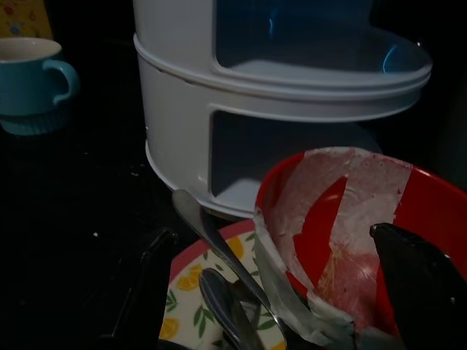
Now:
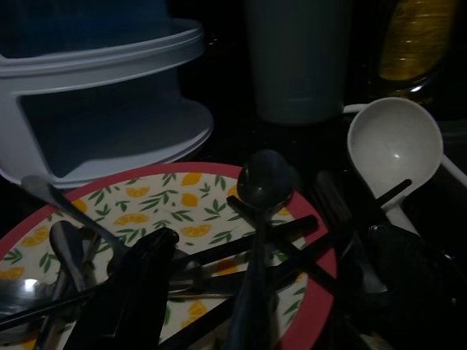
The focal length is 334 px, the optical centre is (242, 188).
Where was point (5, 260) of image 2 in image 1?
hidden
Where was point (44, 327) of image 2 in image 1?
out of view
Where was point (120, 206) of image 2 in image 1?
hidden
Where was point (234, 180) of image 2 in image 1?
hidden
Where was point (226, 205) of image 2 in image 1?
hidden
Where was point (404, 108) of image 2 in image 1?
out of view
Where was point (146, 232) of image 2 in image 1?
hidden
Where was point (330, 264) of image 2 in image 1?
out of view
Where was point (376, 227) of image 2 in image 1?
on the gripper
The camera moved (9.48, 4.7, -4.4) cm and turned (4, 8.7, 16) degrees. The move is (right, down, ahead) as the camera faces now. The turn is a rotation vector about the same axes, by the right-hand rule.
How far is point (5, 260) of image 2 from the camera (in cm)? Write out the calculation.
In image 1: hidden, so can't triangulate
Estimated depth ≈ 20.9 cm
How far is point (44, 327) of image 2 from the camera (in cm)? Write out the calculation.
In image 1: out of view, so can't triangulate
Estimated depth ≈ 16.3 cm
